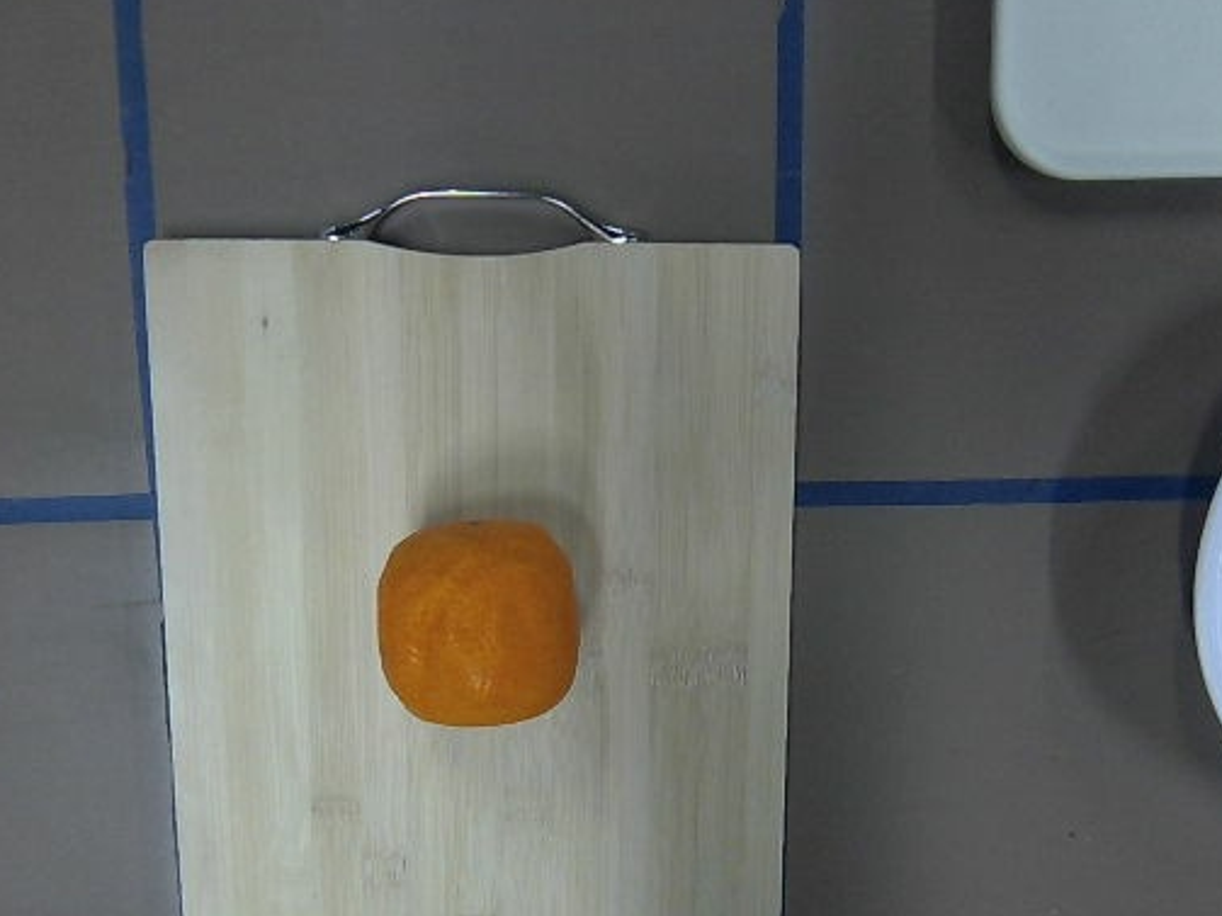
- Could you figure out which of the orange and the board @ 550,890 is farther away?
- The board.
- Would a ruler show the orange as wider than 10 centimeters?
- Nope.
